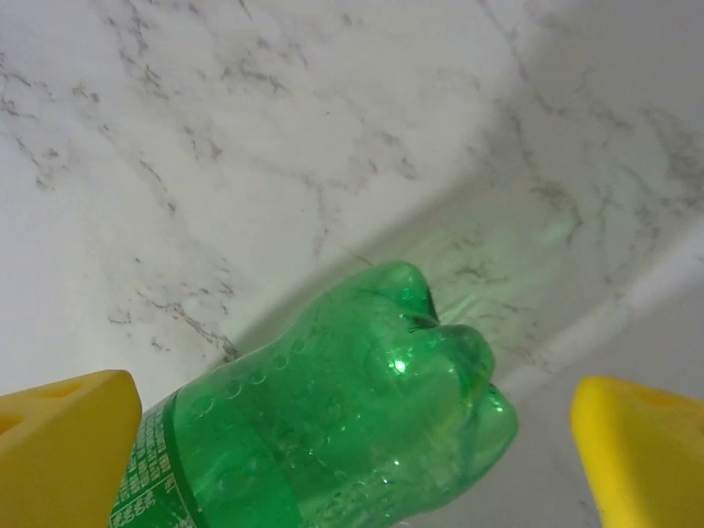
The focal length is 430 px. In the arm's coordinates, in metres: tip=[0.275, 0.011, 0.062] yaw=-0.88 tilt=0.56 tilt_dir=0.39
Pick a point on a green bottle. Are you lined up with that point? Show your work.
Green bottle: pixel (367, 417)
Where the gripper would land: (354, 396)
Gap right in the picture ≈ 0.003 m
Gap up in the picture ≈ -0.005 m
Picture right, in the arm's axes = (cos(yaw), sin(yaw)) = (cos(-0.88), sin(-0.88)) = (0.637, -0.771)
Picture up, in the arm's axes = (-sin(yaw), cos(yaw)) = (0.771, 0.637)
Move = gap right * picture right + gap up * picture up = 0.003 * (0.637, -0.771) + (-0.005) * (0.771, 0.637) = (-0.002, -0.005) m
New position = tip + move = (0.275, 0.011) + (-0.002, -0.005) = (0.273, 0.006) m
Distance to move = sqrt((-0.002)^2 + (-0.005)^2) = 0.005 m
Lined up (within 0.02 m)? 0.005 < 0.02, so yes
